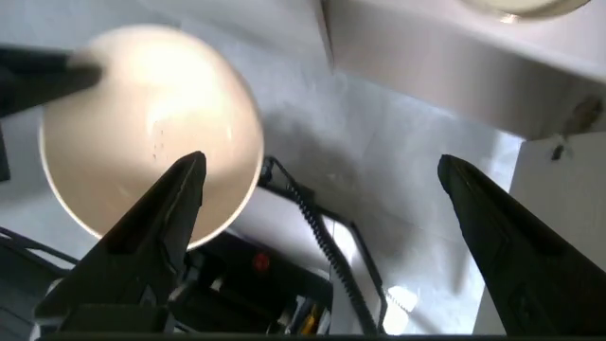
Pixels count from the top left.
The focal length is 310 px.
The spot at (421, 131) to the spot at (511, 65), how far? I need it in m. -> 0.196 m
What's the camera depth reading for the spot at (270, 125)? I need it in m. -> 0.764 m
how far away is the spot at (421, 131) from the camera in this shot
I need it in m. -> 0.670 m
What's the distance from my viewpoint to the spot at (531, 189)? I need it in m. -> 0.501 m
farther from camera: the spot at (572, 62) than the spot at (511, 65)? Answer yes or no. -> no
